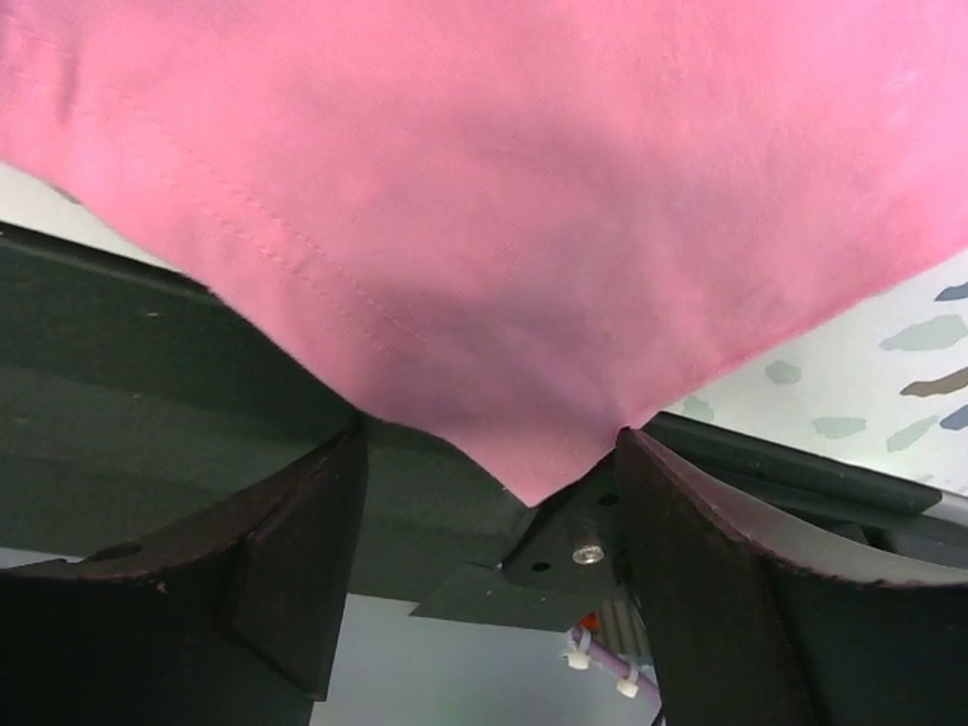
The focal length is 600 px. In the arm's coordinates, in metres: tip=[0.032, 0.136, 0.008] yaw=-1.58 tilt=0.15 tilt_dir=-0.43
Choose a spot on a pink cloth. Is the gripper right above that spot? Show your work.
Pink cloth: at (519, 220)
Where the gripper would land: (490, 441)
Offset right in the image: about 0.006 m
Offset up in the image: about 0.059 m
Image right, in the arm's axes = (cos(yaw), sin(yaw)) = (cos(-1.58), sin(-1.58)) = (-0.009, -1.000)
Image up, in the arm's axes = (-sin(yaw), cos(yaw)) = (1.000, -0.009)
Move = offset right * image right + offset up * image up = 0.006 * (-0.009, -1.000) + 0.059 * (1.000, -0.009) = (0.059, -0.007) m
New position = tip + move = (0.032, 0.136) + (0.059, -0.007) = (0.091, 0.129) m
Distance to move = sqrt(0.059^2 + (-0.007)^2) = 0.059 m
Lined up (within 0.02 m)? 0.059 >= 0.02, so no
